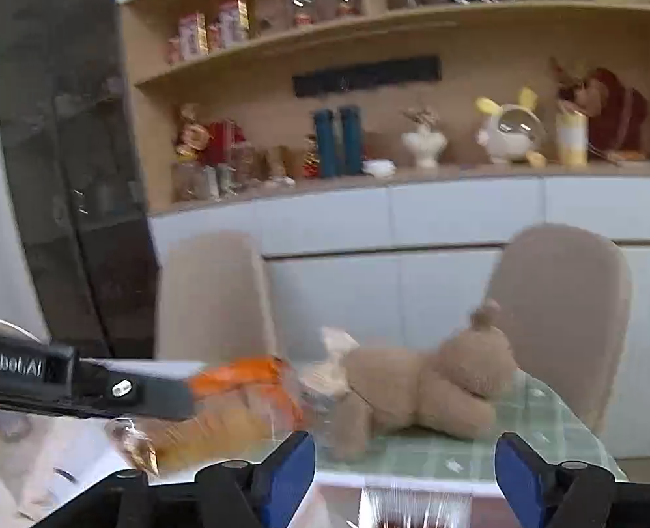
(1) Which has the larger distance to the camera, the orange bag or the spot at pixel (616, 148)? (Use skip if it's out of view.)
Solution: The spot at pixel (616, 148)
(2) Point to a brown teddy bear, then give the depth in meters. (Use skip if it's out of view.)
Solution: (430, 384), 0.5m
